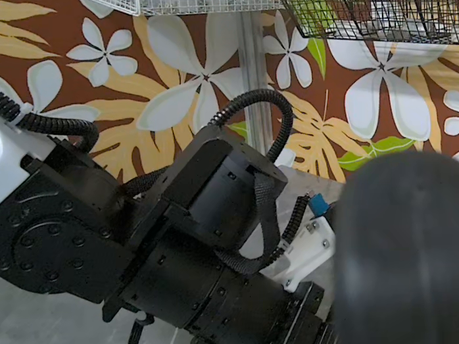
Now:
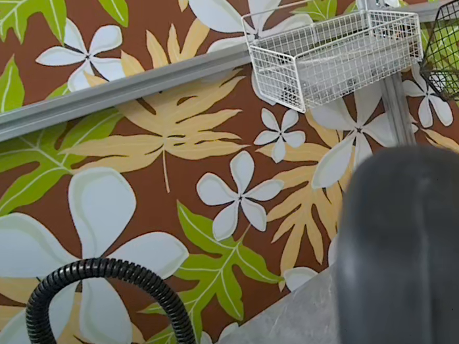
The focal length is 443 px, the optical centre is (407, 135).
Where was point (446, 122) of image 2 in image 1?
[305, 83]
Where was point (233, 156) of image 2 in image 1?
[33, 62]
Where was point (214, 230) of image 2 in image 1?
out of view
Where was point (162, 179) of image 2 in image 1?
out of view
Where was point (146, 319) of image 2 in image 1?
out of view
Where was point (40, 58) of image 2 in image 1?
out of view
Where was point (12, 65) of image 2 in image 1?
out of view
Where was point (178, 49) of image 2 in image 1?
out of view
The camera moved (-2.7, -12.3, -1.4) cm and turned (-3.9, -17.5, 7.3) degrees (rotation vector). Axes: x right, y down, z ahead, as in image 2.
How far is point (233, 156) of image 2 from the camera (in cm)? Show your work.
Same point in image 1: (33, 62)
Lens distortion: small, but non-square pixels can throw off triangulation
Estimated depth: about 77.3 cm
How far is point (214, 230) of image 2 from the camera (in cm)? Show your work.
Same point in image 1: out of view, so can't triangulate
Estimated depth: about 76.4 cm
